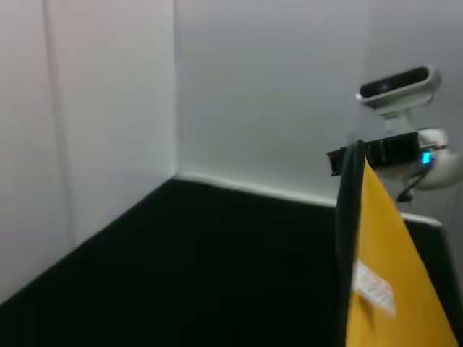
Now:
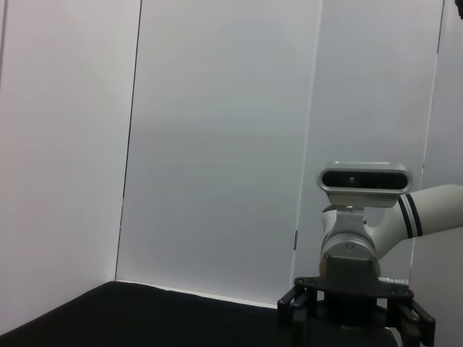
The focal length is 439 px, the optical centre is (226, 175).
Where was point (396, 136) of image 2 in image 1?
[460, 42]
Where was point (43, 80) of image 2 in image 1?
[88, 18]
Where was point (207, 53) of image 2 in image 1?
out of view
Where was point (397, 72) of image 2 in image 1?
out of view
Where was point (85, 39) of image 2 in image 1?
out of view
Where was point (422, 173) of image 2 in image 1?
out of view
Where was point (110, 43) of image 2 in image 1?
out of view
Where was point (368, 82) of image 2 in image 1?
out of view
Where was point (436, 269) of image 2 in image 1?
out of view
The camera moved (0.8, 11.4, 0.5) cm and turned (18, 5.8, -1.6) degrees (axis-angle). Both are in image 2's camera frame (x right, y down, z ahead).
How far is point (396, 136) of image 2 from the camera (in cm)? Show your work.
In image 1: (460, 42)
Lens distortion: small
With the camera's turn undone = (460, 42) rotated by (-18, -5.8, 1.6) degrees = (399, 192)
Shift in y = 192 - 136 = 56 px
Pixels from centre = 192 - 175 = 17 px
Depth = (focal length * move down - pixels from centre * move ahead) / shift = (439 * 11.4 - 17 * 0.5) / 56 = (5004.6 - 8.5) / 56 = 4996.1 / 56 = 89.2 cm
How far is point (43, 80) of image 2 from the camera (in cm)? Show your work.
In image 1: (88, 18)
Lens distortion: small
With the camera's turn undone = (88, 18) rotated by (-18, -5.8, 1.6) degrees = (50, 155)
Shift in y = 155 - 80 = 75 px
Pixels from centre = 155 - 175 = -20 px
Depth = (focal length * move down - pixels from centre * move ahead) / shift = (439 * 11.4 - (-20) * 0.5) / 75 = (5004.6 - (-10)) / 75 = 5014.6 / 75 = 66.9 cm
